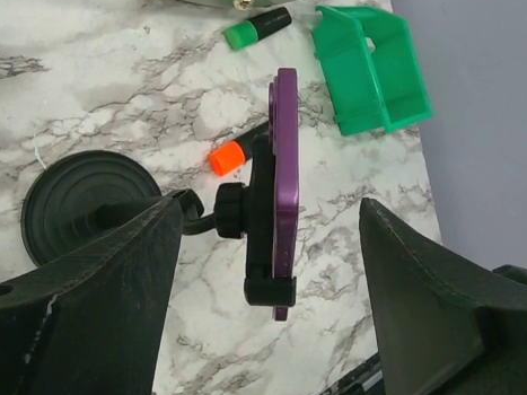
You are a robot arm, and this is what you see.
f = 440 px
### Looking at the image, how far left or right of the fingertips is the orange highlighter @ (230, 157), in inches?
Around 2.1 in left.

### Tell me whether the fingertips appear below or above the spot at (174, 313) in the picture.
The fingertips appear above the spot at (174, 313) in the picture.

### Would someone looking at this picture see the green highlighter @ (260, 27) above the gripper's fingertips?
Yes.

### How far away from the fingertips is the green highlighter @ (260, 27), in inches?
15.5 in from the fingertips.

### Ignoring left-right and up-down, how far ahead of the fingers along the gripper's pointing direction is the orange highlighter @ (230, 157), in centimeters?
Estimated 20.4 cm.

